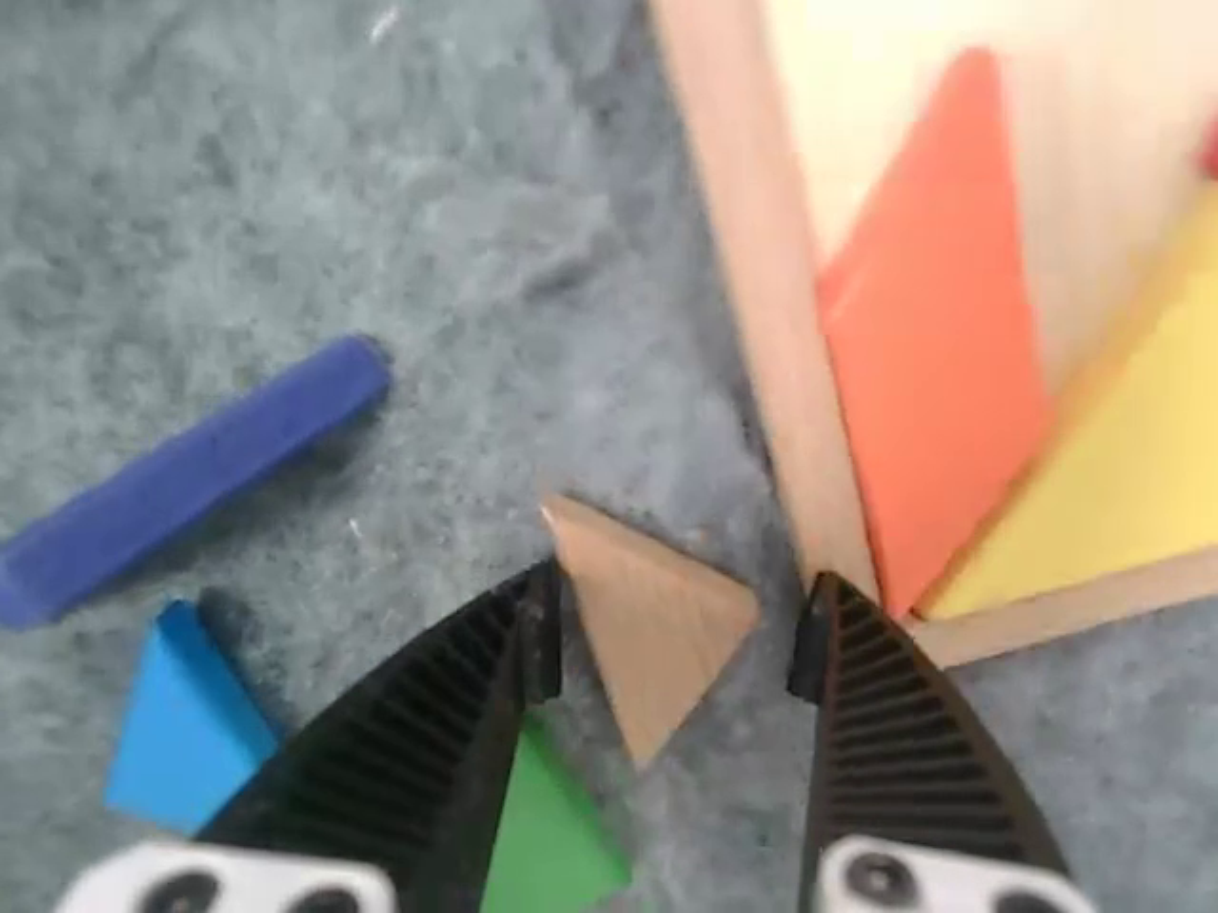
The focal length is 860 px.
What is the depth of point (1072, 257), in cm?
11.3
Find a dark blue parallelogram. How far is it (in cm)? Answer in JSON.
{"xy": [189, 474], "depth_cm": 9.6}
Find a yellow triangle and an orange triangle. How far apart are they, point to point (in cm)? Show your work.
Yellow triangle: at (1133, 474), depth ≈ 12.0 cm
Orange triangle: at (931, 409), depth ≈ 11.5 cm
Offset across the image ≈ 3.1 cm
Depth offset = 12.0 - 11.5 = 0.5 cm
Distance = √(offset across the image² + depth offset²) = √(3.1² + 0.5²) = 3.1 cm
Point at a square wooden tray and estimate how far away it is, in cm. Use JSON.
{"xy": [754, 284], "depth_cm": 10.6}
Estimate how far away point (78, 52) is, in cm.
9.9
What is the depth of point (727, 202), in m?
0.103
